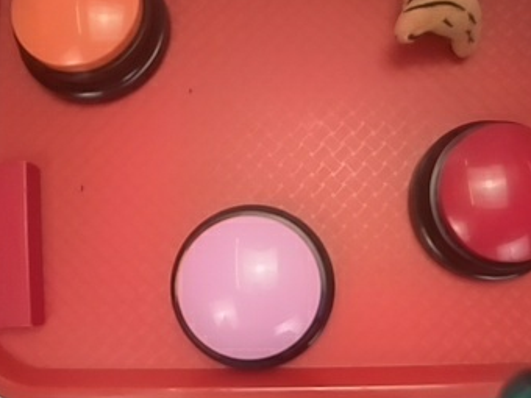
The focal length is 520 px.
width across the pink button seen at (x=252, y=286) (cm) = 8.0
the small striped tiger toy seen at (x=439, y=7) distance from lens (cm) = 25.5
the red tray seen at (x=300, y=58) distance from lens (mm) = 294
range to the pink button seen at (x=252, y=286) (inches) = 9.9
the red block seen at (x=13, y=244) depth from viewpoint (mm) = 274
